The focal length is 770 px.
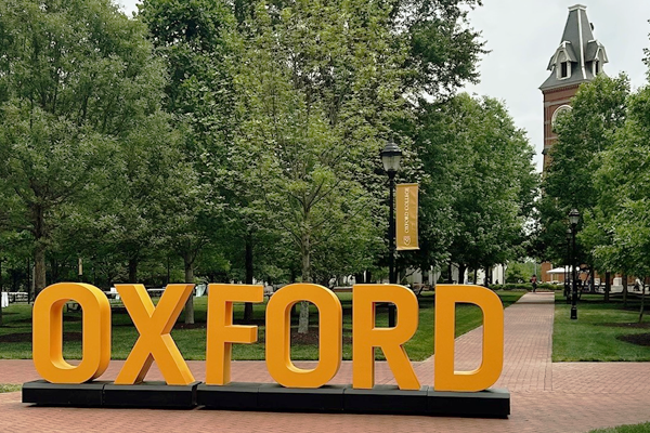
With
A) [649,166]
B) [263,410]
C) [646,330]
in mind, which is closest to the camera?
[263,410]

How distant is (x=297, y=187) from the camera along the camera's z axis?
21766mm

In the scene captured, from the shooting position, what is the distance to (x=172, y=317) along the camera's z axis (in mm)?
12953

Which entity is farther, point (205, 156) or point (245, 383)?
point (205, 156)

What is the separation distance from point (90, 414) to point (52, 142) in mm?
13848

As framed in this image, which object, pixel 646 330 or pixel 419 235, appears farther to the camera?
pixel 419 235

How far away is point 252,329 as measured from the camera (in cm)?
1253

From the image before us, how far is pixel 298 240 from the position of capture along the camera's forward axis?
2452 centimetres

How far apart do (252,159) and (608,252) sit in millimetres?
11467

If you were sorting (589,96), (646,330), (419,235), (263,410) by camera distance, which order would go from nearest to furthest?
(263,410), (646,330), (419,235), (589,96)

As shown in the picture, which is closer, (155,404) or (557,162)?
(155,404)

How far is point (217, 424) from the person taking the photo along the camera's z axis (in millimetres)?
11398

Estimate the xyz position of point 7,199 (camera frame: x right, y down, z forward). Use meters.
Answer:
(-9.71, -0.51, 23.62)

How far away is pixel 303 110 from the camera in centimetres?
2312

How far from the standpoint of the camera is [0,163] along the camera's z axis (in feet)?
77.8

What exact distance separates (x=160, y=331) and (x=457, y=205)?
3553cm

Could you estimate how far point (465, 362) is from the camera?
19.2 m

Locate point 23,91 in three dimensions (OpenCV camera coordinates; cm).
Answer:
(-958, -397, 2458)

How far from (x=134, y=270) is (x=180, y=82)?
8.85 meters

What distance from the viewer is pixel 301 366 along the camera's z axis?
18250 millimetres

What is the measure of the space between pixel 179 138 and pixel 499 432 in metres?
19.9

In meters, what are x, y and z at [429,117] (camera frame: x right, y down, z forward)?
(4.62, -4.38, 34.19)

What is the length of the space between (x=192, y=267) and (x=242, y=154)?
7593mm
